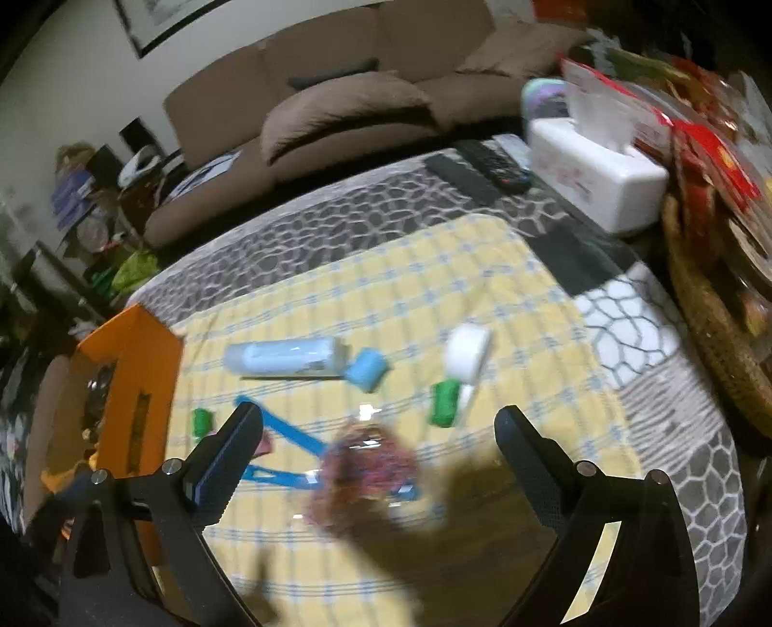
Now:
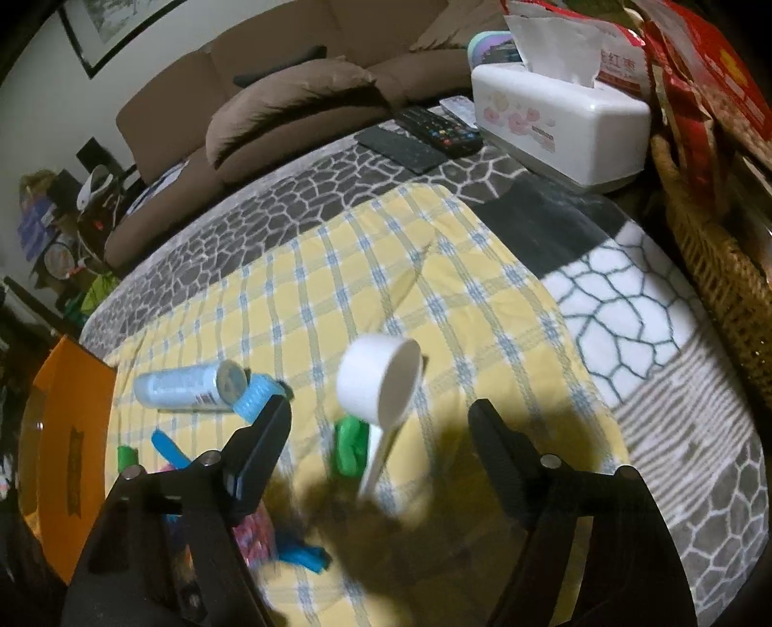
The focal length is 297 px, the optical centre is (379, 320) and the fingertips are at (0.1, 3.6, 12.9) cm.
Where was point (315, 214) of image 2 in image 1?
[394, 227]
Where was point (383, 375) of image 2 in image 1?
[477, 352]
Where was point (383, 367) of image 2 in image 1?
[477, 346]
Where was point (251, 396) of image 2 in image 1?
[364, 364]
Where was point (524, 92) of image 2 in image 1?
[573, 154]
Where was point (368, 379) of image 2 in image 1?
[468, 354]
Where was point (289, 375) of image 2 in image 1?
[388, 352]
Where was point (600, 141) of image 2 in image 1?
[625, 200]
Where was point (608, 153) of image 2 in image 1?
[630, 209]
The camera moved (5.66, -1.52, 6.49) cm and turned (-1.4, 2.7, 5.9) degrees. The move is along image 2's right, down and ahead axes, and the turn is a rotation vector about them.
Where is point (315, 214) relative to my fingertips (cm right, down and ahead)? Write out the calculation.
Same point in image 1: (394, 227)
Lens distortion: too large to triangulate
Depth by eye: about 28.4 cm
Right of the camera: about -6.5 cm
Down from the camera: about -10.7 cm
From the fingertips = (right, down, depth) - fingertips = (-6.5, -10.7, 28.4) - (0.1, 3.6, 12.9) = (-6.6, -14.3, 15.5) cm
Between the fingers? no
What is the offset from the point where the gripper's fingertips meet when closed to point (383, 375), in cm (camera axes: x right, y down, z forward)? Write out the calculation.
Same point in image 1: (477, 352)
Lens distortion: too large to triangulate
Depth by eye: about 12.0 cm
Right of the camera = (x - centre x) * depth / focal length = (383 - 379) * 12.0 / 297 = 0.2 cm
Down from the camera = (y - centre y) * depth / focal length = (375 - 320) * 12.0 / 297 = 2.2 cm
From the fingertips = (right, down, depth) - fingertips = (0.2, 2.2, 12.0) - (0.1, 3.6, 12.9) = (0.1, -1.4, -0.9) cm
Between the fingers? maybe
